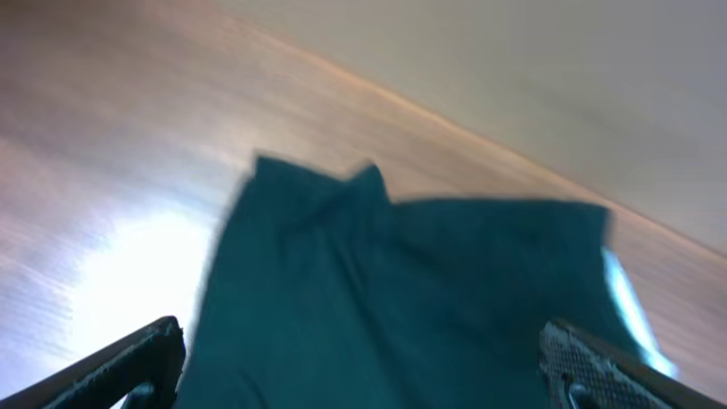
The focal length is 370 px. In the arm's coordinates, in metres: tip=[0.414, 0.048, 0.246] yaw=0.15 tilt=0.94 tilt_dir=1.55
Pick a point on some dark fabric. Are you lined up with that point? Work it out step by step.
Dark fabric: at (382, 301)
Where the gripper would land, going straight down: (291, 372)
Error right in the image: about 0.083 m
Error up in the image: about 0.067 m
Image right, in the arm's axes = (cos(yaw), sin(yaw)) = (cos(0.15), sin(0.15)) = (0.989, 0.149)
Image up, in the arm's axes = (-sin(yaw), cos(yaw)) = (-0.149, 0.989)
Move = error right * image right + error up * image up = 0.083 * (0.989, 0.149) + 0.067 * (-0.149, 0.989) = (0.072, 0.079) m
Target = tip + move = (0.414, 0.048) + (0.072, 0.079) = (0.486, 0.127) m
Distance to move = sqrt(0.072^2 + 0.079^2) = 0.107 m
Lined up (within 0.02 m)? 0.107 >= 0.02, so no
